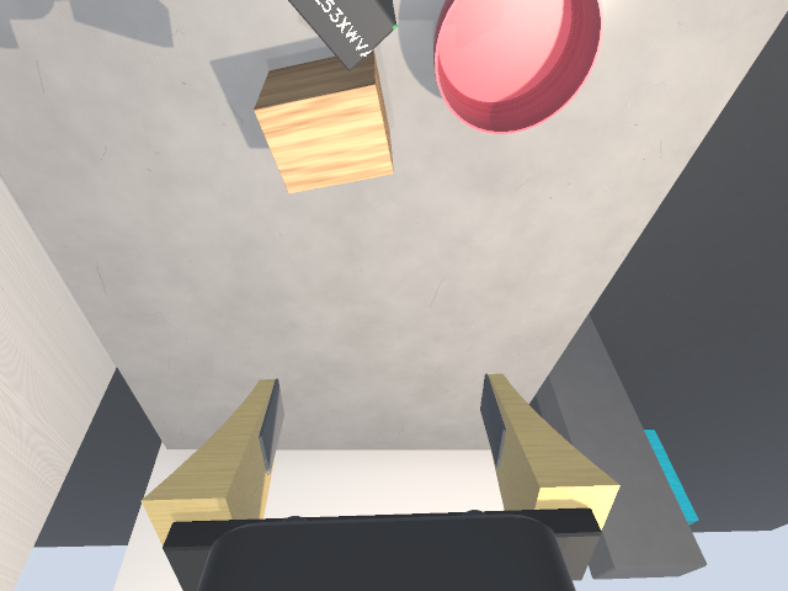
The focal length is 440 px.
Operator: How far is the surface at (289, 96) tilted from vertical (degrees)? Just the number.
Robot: 1
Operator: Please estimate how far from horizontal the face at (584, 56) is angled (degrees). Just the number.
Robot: 86
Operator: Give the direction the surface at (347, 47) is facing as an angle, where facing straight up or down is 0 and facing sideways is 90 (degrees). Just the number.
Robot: 0
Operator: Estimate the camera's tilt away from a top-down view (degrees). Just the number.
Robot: 47
